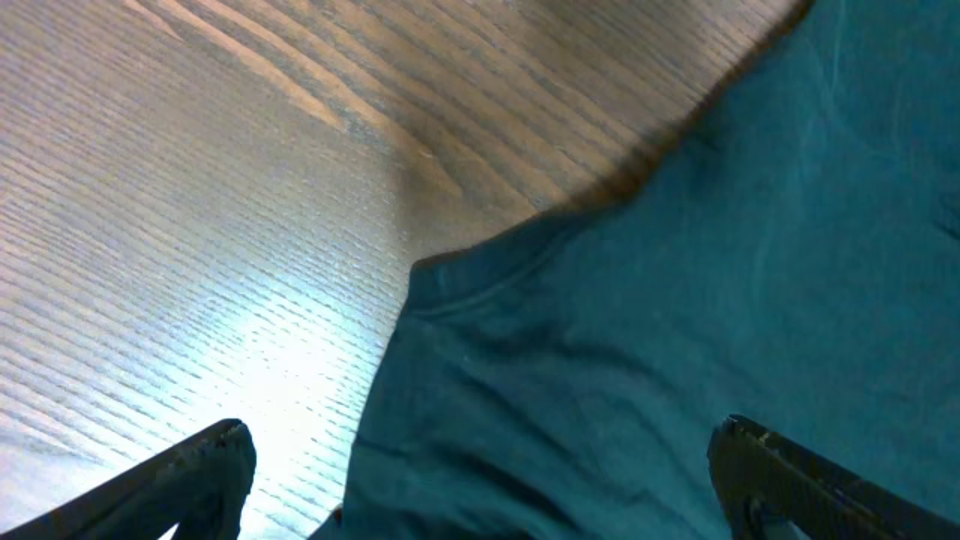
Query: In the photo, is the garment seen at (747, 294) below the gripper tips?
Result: no
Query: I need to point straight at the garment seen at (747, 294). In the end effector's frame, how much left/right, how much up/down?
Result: right 13.6cm / down 4.9cm
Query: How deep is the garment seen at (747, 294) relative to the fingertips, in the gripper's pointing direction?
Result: 14.9cm
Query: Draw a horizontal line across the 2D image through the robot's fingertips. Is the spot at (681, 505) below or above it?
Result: below
